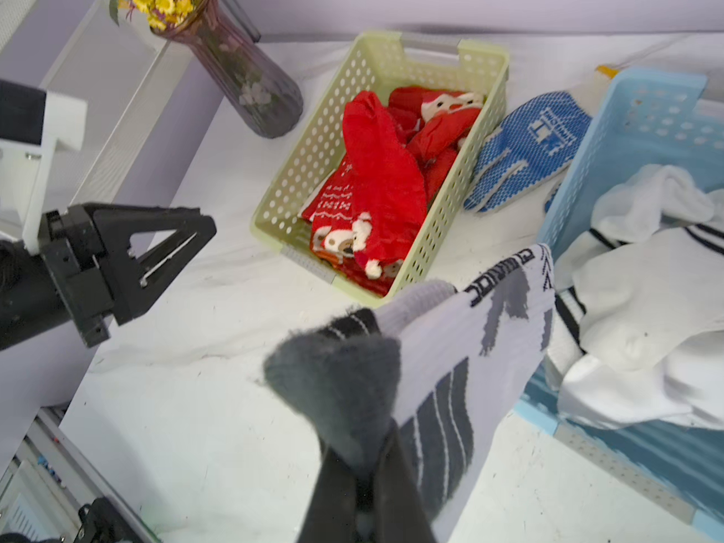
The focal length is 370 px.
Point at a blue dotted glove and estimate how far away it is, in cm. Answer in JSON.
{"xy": [527, 150], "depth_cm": 43.0}
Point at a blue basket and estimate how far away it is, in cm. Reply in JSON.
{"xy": [659, 89], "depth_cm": 32.5}
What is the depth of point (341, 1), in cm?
60.7
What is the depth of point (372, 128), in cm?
43.4
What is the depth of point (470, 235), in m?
0.427
